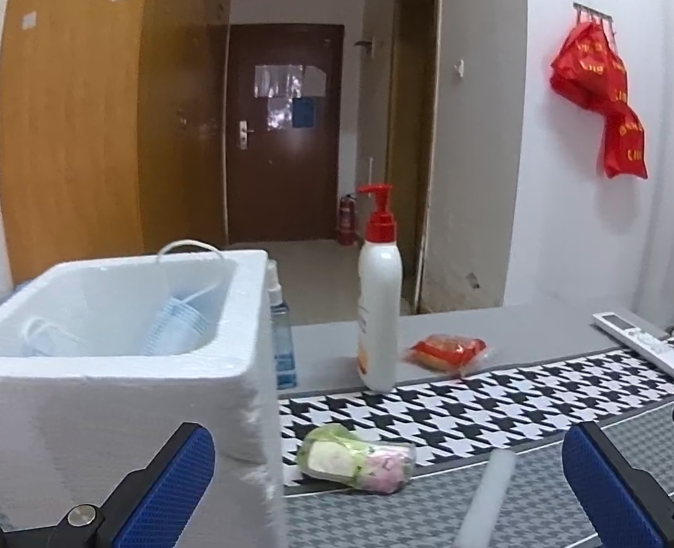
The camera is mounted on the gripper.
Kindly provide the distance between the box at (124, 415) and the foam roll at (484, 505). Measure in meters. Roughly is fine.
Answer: Roughly 0.24 m.
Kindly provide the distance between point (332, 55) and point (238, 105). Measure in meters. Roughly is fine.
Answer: Roughly 0.96 m.
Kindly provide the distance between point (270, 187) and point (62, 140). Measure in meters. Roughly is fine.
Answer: Roughly 2.70 m.
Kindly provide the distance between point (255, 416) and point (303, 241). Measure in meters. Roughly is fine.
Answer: Roughly 3.87 m.
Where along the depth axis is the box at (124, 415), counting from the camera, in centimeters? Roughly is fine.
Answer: I'd say 15 cm.
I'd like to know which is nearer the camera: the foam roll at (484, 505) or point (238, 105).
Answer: I'd say the foam roll at (484, 505).
